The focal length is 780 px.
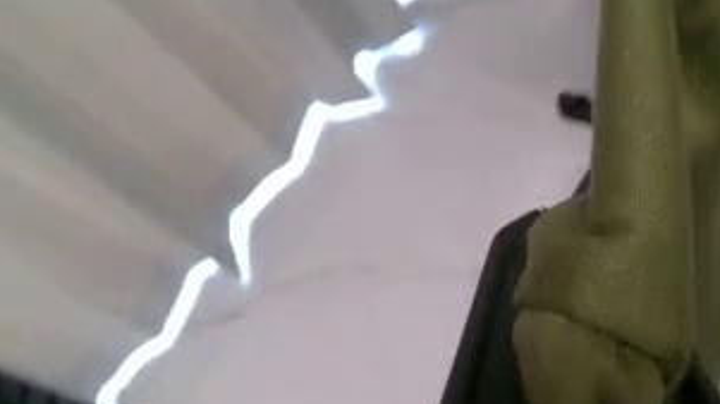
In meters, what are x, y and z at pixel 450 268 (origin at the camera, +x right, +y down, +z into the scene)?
(0.155, 0.112, 1.299)

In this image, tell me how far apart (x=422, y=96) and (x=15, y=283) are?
0.764 metres

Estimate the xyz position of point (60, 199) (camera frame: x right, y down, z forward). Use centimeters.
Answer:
(-46.0, -0.1, 131.0)

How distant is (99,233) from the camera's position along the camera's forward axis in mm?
1381

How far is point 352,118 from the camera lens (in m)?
1.568

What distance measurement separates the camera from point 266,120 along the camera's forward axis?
1.524 m

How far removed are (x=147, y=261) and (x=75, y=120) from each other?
11.68 inches

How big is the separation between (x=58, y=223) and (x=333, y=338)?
47.2 cm

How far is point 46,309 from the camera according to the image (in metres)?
1.363

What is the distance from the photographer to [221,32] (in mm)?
1392

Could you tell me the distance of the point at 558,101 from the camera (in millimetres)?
1325

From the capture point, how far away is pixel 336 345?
1334 mm

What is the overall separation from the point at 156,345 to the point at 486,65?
812mm

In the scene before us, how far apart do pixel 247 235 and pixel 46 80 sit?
46.0cm

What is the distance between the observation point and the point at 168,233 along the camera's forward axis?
4.774 ft

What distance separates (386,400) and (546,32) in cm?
74.3

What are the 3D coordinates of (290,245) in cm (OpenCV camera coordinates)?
(-12.3, 8.1, 148.7)

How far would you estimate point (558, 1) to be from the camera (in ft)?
4.854
